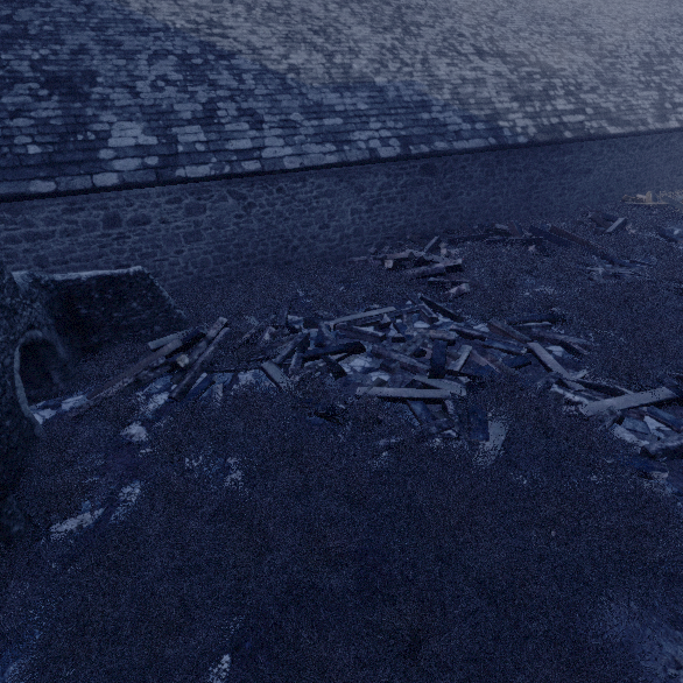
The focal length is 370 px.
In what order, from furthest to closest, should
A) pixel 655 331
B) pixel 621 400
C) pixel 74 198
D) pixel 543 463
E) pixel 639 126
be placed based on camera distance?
pixel 639 126 → pixel 74 198 → pixel 655 331 → pixel 621 400 → pixel 543 463

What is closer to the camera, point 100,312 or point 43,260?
point 100,312

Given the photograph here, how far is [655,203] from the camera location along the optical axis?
44.3 ft

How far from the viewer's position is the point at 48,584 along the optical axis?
333 cm

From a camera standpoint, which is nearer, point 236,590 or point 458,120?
point 236,590

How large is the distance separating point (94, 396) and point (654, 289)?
10.8 m

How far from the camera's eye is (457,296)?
8058mm

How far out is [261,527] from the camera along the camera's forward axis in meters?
3.75

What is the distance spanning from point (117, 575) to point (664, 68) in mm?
23989

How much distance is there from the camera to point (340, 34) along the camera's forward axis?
433 inches

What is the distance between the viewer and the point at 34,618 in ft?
10.8

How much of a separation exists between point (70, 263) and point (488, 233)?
36.5ft

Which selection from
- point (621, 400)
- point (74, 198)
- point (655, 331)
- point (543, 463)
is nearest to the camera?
point (543, 463)

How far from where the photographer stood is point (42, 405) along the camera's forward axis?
596 centimetres

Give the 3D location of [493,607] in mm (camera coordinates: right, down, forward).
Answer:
(1236, 2165, 3107)

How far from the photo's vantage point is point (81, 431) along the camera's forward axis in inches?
198

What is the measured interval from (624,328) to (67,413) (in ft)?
30.2

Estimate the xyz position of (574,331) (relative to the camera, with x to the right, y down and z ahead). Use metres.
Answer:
(4.18, -0.19, 6.75)

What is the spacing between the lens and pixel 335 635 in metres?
2.81

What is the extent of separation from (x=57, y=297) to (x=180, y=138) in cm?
470

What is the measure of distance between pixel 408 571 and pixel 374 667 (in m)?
0.78

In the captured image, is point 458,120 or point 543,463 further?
point 458,120

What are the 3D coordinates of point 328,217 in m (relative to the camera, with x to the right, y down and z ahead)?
(-0.37, -3.41, 10.13)
